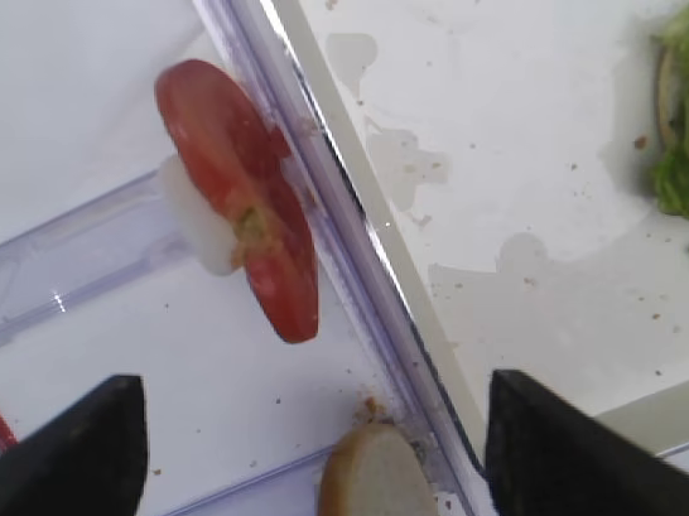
**Question:** Vertical misalignment, gripper frame, to the tomato slice: how much and which way? Roughly is fine. Reply in plain English.
**Answer:** For the arm to point straight at the tomato slice, its up/down shift in the gripper's own frame is 0.04 m up.

**Question:** How should I move, left or right, to get my gripper in line with the tomato slice? Reply in plain English.
**Answer:** To line up with the tomato slice, the gripper must shift left.

**Question:** Robot self-check: advance 0.04 m in gripper direction; still short of the tomato slice? Return a boolean.
**Answer:** true

